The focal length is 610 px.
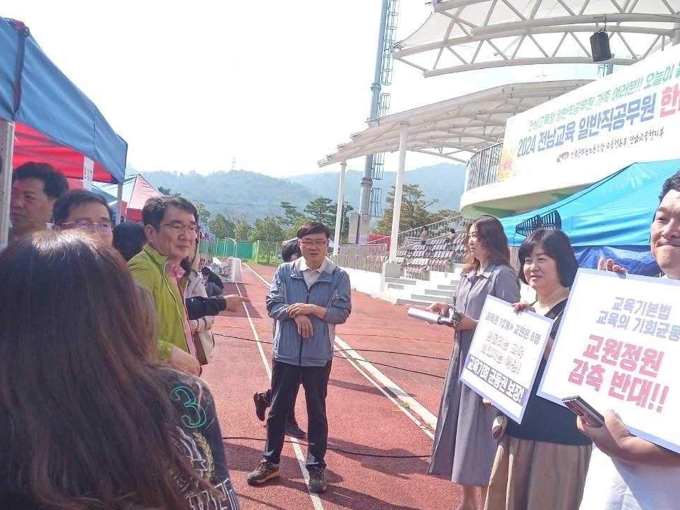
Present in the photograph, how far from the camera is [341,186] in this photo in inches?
1178

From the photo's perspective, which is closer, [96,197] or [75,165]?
[96,197]

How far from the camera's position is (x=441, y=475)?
506 centimetres

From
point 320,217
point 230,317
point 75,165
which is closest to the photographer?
point 75,165

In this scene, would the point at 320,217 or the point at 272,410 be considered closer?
the point at 272,410

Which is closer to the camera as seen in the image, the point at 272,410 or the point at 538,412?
the point at 538,412

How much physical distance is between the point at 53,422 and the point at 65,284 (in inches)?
10.5

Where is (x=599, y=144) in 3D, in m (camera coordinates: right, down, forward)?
(5.19, -2.20, 11.75)

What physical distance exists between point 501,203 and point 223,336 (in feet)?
30.1

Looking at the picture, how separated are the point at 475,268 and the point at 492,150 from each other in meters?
14.4

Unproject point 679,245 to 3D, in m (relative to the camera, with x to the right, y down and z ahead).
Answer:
(1.06, -0.03, 1.81)

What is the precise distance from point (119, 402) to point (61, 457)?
5.2 inches

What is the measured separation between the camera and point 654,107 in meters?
10.0

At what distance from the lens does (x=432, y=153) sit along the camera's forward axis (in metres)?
26.2

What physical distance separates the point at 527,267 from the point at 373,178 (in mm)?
40879

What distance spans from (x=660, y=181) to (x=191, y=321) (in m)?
4.94

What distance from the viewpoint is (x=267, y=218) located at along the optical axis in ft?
265

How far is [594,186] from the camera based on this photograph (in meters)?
7.24

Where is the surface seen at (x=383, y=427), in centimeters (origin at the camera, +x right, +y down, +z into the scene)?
(48, 188, 666)

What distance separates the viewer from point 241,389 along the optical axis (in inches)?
310

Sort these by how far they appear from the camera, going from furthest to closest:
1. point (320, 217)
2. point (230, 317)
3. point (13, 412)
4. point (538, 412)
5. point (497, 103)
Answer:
point (320, 217), point (497, 103), point (230, 317), point (538, 412), point (13, 412)

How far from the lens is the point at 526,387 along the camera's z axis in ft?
9.59

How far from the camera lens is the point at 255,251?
2397 inches
